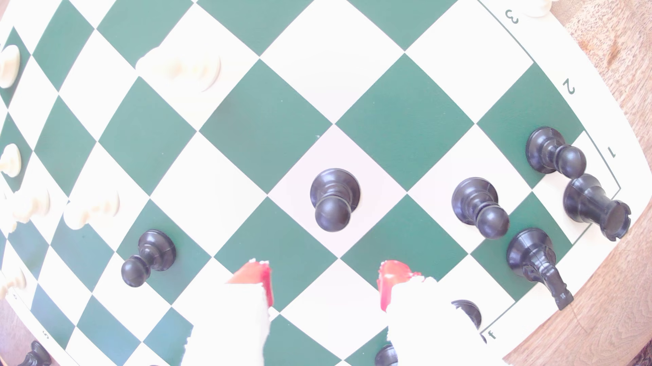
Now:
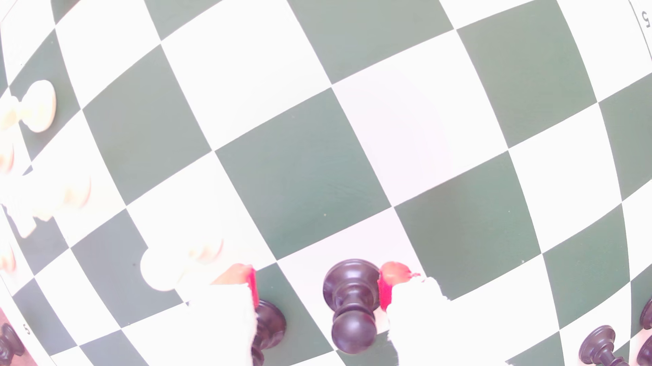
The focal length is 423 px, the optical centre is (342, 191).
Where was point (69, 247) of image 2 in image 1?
[49, 244]
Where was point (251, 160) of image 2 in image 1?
[114, 139]
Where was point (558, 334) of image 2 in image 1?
[405, 199]
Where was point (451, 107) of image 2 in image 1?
[205, 52]
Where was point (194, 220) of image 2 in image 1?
[100, 191]
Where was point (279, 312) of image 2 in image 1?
[162, 237]
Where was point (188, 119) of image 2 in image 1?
[81, 130]
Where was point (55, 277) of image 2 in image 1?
[48, 275]
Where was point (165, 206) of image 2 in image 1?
[85, 189]
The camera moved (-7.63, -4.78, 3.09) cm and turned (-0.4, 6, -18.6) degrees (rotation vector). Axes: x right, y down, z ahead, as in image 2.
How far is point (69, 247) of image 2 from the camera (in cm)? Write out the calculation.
In image 1: (49, 244)
Lens distortion: too large to triangulate
Depth ~ 12.4 cm
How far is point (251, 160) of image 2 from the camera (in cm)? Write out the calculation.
In image 1: (114, 139)
Lens distortion: too large to triangulate
Depth ~ 11.4 cm
